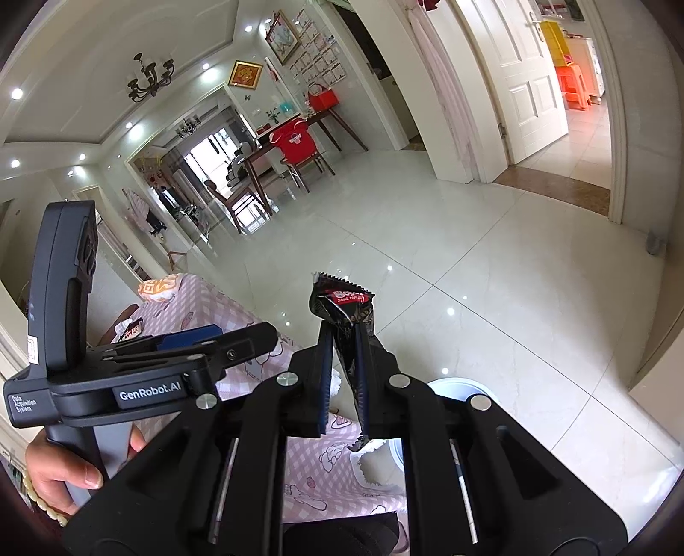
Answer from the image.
Pixel column 393, row 49 sits 1.11 m from the camera.
Between pixel column 300, row 322 and pixel column 480, row 262, the one more in the foreground is pixel column 480, row 262.
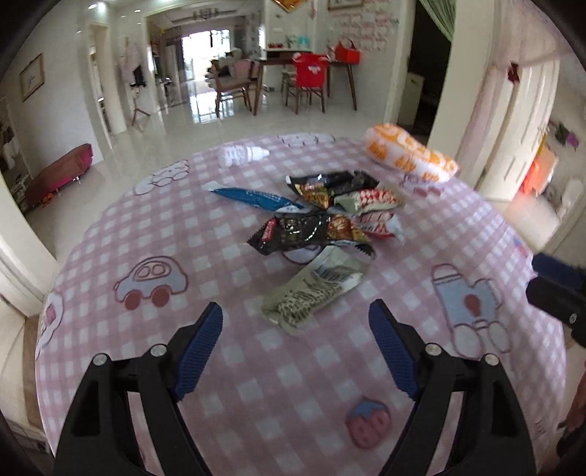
Pixel column 348, row 168 sits 0.24 m from the camera.
Between pixel column 180, row 188 and pixel column 226, row 335, the one more in the foreground is pixel column 226, row 335.
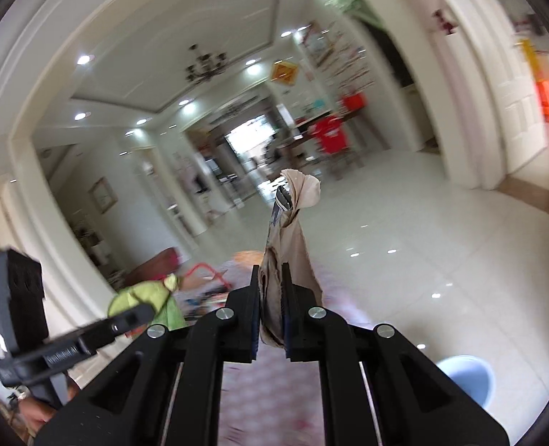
Pixel column 388, row 102 sits 2.09 m from the camera.
Between pixel column 208, row 107 and pixel column 447, row 224, the one more in the foreground is pixel column 447, row 224.
